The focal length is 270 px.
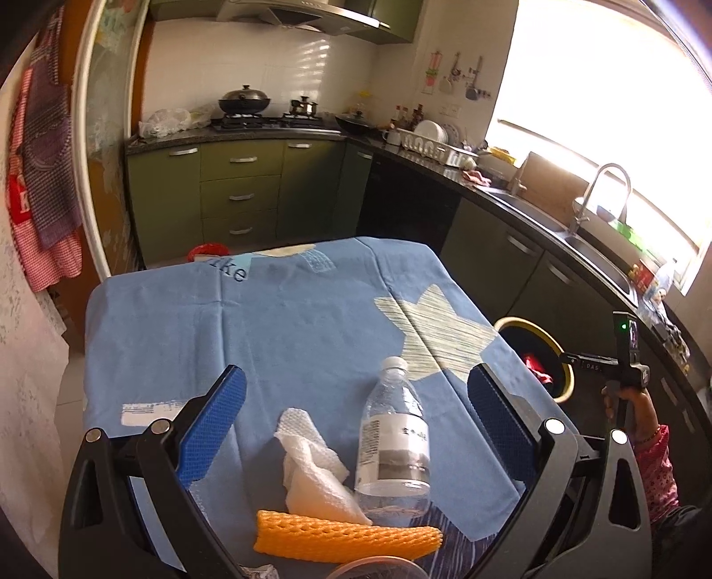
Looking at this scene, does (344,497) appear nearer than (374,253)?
Yes

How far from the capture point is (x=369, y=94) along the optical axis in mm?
1764

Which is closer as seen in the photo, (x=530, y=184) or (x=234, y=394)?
(x=234, y=394)

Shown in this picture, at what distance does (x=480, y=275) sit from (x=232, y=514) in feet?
3.506

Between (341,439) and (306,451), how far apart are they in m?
0.066

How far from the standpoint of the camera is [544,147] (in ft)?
3.474

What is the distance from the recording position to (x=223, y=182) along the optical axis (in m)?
1.254

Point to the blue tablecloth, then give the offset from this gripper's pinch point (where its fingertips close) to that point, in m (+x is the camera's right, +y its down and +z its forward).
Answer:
(267,321), offset (-0.113, 0.001, 0.219)

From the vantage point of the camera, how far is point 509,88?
41.44 inches

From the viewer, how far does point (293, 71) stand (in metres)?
1.425

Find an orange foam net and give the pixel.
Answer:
[343,537]

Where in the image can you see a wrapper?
[258,570]

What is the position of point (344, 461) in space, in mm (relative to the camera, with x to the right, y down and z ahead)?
(-9, 162, 230)

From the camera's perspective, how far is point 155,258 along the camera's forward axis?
1.259m

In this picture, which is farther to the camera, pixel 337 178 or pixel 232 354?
pixel 337 178

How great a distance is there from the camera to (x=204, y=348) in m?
0.293

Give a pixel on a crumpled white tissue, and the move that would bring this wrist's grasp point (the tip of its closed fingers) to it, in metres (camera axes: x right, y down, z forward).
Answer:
(312, 468), offset (-0.032, 0.100, 0.049)

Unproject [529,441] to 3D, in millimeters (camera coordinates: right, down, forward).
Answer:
(53, 44, 61)

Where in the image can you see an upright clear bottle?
(394, 441)

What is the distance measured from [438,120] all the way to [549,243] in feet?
4.065

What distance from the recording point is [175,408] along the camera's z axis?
0.741 ft

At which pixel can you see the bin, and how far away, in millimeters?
(530, 347), 548 millimeters

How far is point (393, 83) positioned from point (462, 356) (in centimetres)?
205.9
